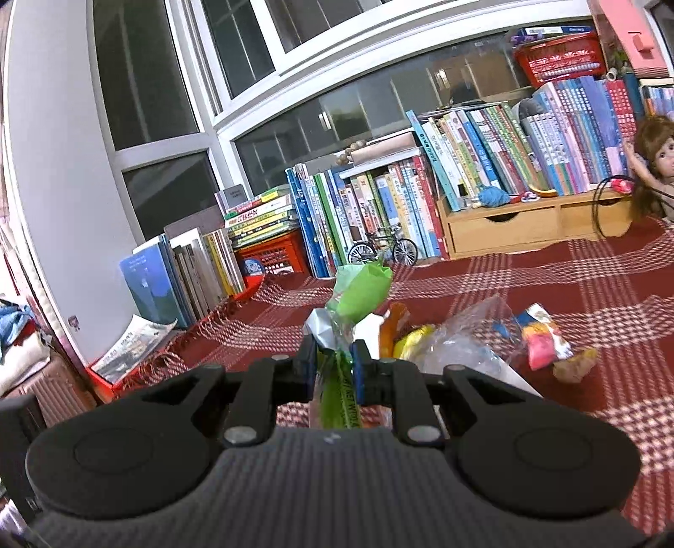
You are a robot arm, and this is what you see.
- Is point (553, 255) nearer to the point the photo was taken from than point (194, 381)? True or false?
- False
- From this vantage point, how far off is the spot @ (575, 367)?
- The camera is 22.6 centimeters from the spot @ (575, 367).
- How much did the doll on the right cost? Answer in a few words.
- Can't tell from the photo.
- Between the bag @ (468, 342) and point (472, 36), what's the distance?
- 76.4 centimeters
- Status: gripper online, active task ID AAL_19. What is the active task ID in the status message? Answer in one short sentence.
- The active task ID is AAL_19.
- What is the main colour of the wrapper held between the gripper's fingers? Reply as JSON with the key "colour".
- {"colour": "green"}
- Estimate the camera's range to the bag @ (468, 342).
- It's 25.8 centimeters away.
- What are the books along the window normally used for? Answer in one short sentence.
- They are normally used for reading.
